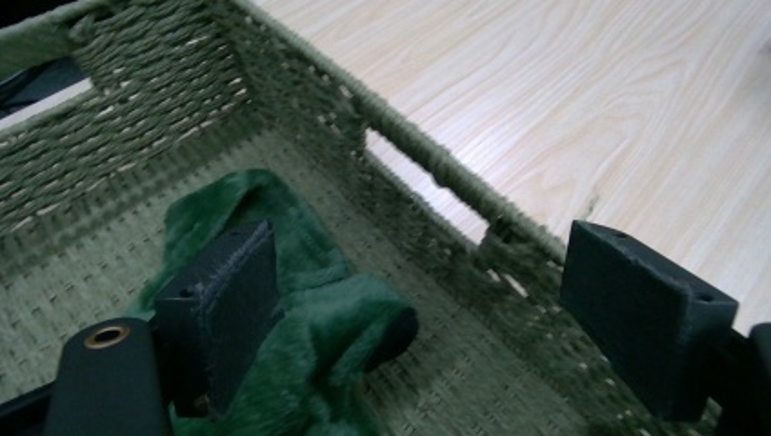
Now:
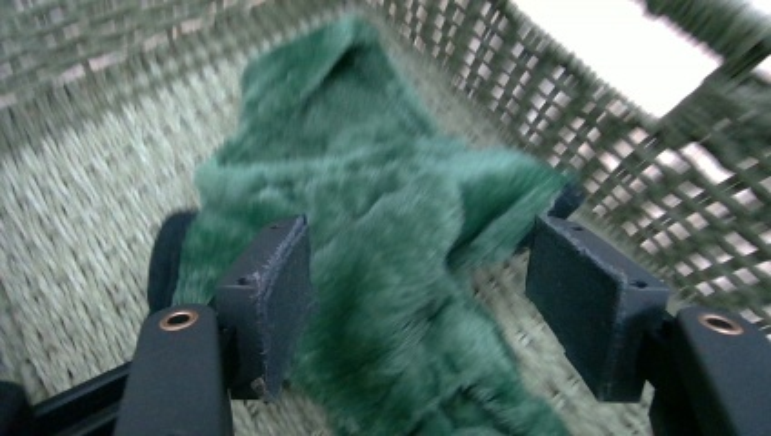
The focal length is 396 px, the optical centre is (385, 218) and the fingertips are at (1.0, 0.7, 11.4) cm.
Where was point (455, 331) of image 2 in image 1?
out of view
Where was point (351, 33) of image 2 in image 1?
[247, 183]
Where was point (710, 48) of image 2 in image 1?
[479, 213]
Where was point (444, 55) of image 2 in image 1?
[338, 175]
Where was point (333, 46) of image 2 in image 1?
[232, 196]
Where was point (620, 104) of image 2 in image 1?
[452, 234]
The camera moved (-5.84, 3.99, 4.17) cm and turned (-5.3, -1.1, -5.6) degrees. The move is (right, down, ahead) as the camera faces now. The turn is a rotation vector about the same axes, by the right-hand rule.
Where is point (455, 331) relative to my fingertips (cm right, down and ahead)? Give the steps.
In image 1: out of view, so can't triangulate
Depth ≈ 14.0 cm
Right of the camera = (x − centre x) × depth / focal length = (455 − 385) × 14.0 / 396 = 2.5 cm
Down from the camera = (y − centre y) × depth / focal length = (331 − 218) × 14.0 / 396 = 4.0 cm
Offset = (right, down, depth) − fingertips = (2.5, 4.0, 14.0) − (1.0, 0.7, 11.4) = (1.5, 3.3, 2.6) cm
Would the fingertips close on that exact spot? no
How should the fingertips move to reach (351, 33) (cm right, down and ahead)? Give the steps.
In image 1: (247, 183)
Lens distortion: small
Corrected for the turn = (247, 183) rotated by (5.3, 1.1, 5.6) degrees = (259, 133)
Shift in y = 133 − 33 = 100 px
Pixels from centre = 133 − 218 = -85 px
Depth = (focal length × move down − pixels from centre × move ahead) / shift = (396 × 3.99 − (-85) × 4.17) / 100 = (1580.04 − (-354.45)) / 100 = 1934.49 / 100 = 19.3 cm
Right of the camera = (x − centre x) × depth / focal length = (351 − 385) × 19.3 / 396 = -1.7 cm
Down from the camera = (y − centre y) × depth / focal length = (33 − 218) × 19.3 / 396 = -9.0 cm
Offset = (right, down, depth) − fingertips = (-1.7, -9.0, 19.3) − (1.0, 0.7, 11.4) = (-2.7, -9.7, 7.9) cm
Would the fingertips close on that exact spot? no
